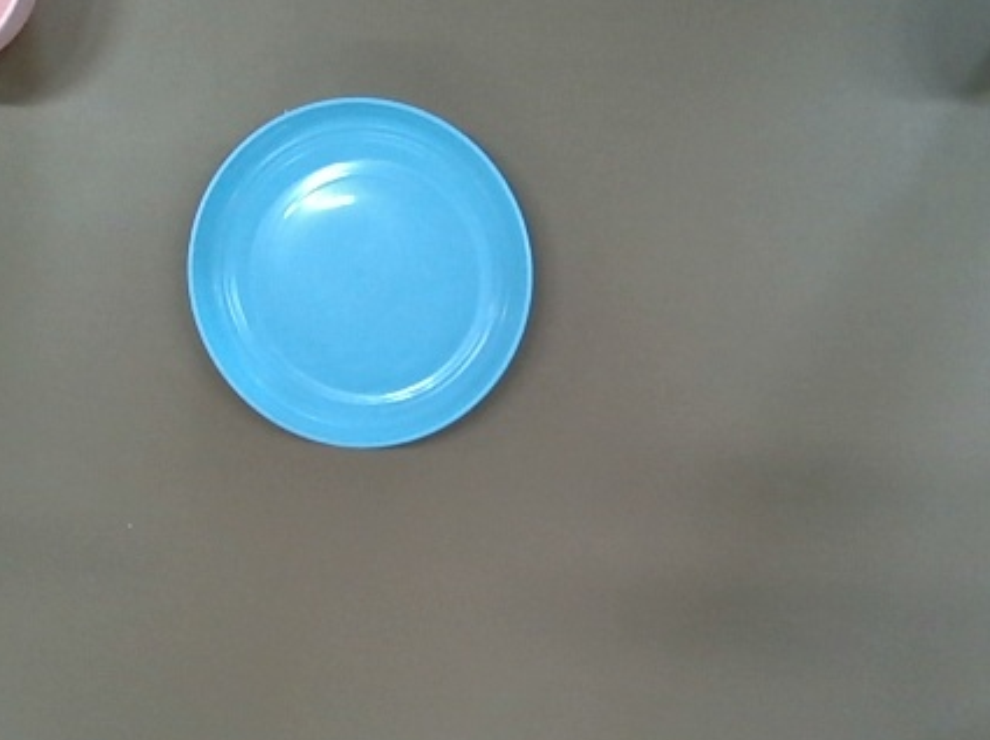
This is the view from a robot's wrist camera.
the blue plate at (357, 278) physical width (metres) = 0.199
